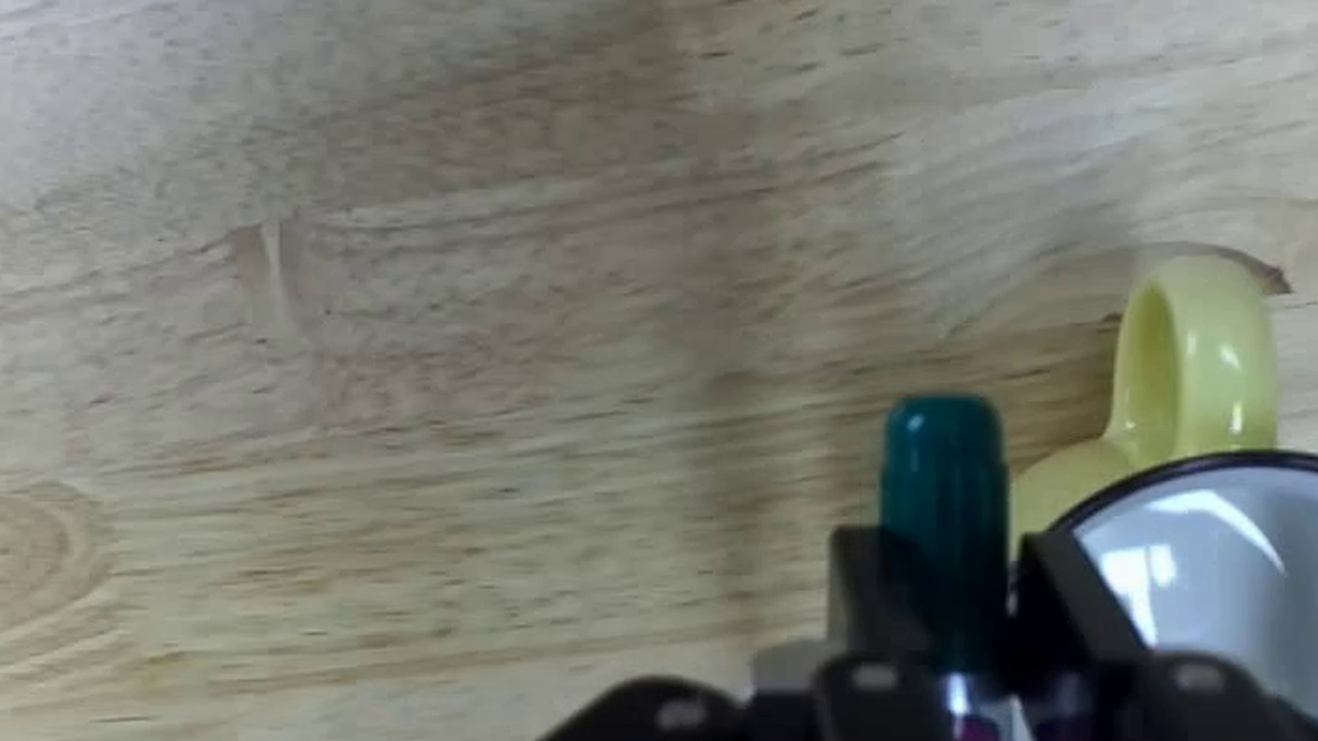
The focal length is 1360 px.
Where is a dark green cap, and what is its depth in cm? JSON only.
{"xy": [940, 481], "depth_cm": 17.0}
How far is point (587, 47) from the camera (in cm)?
30.3
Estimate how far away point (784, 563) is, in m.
0.314
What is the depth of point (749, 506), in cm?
31.3
